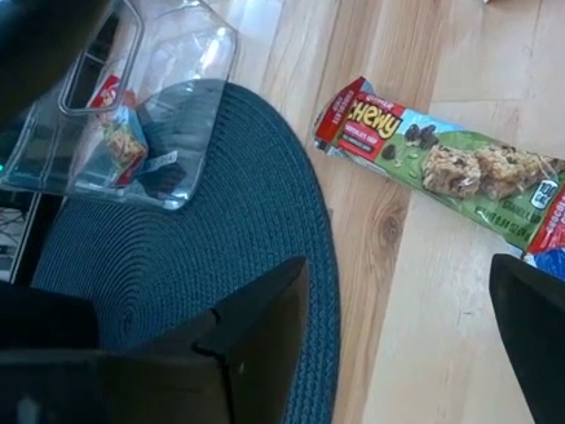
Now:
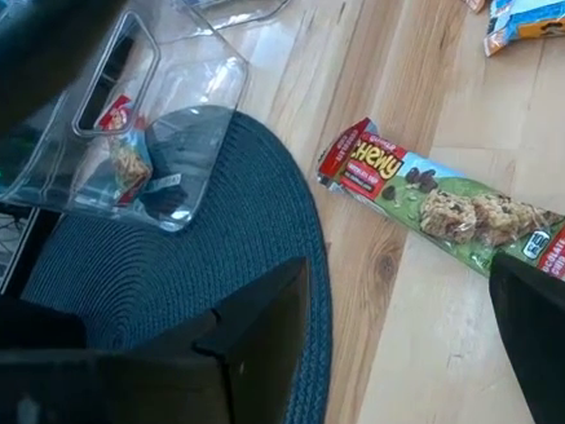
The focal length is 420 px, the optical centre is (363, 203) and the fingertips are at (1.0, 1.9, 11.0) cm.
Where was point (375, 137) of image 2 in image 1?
[371, 96]
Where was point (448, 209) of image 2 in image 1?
[451, 164]
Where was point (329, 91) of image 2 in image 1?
[321, 53]
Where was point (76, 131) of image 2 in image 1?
[63, 109]
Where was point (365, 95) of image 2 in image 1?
[359, 53]
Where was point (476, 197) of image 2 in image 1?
[479, 149]
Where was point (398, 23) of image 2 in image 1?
out of view
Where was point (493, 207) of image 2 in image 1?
[497, 158]
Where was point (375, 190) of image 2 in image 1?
[375, 151]
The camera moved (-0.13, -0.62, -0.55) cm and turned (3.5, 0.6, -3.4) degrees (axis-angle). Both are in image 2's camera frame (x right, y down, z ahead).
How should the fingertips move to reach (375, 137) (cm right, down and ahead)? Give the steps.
In image 1: (371, 96)
Lens distortion: small, but there's too little parallax to triangulate reliably
Depth ≈ 21.6 cm
Right of the camera = (x − centre x) × depth / focal length = (375 − 363) × 21.6 / 420 = 0.6 cm
Down from the camera = (y − centre y) × depth / focal length = (137 − 203) × 21.6 / 420 = -3.4 cm
Offset = (right, down, depth) − fingertips = (0.6, -3.4, 21.6) − (1.0, 1.9, 11.0) = (-0.4, -5.3, 10.6) cm
Between the fingers? no
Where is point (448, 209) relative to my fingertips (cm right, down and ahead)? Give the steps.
In image 1: (451, 164)
Lens distortion: small
With the camera's turn undone = (451, 164) rotated by (-3.5, -0.6, 3.4) degrees = (448, 195)
Shift in y = 195 − 209 = -14 px
Pixels from centre = 195 − 203 = -8 px
Depth = (focal length × move down − pixels from centre × move ahead) / shift = (420 × (-0.62) − (-8) × (-0.55)) / (-14) = (-260.4 − 4.4) / (-14) = -264.8 / (-14) = 18.9 cm
Right of the camera = (x − centre x) × depth / focal length = (448 − 363) × 18.9 / 420 = 3.8 cm
Down from the camera = (y − centre y) × depth / focal length = (209 − 203) × 18.9 / 420 = 0.3 cm
Offset = (right, down, depth) − fingertips = (3.8, 0.3, 18.9) − (1.0, 1.9, 11.0) = (2.8, -1.6, 7.9) cm
Between the fingers? no
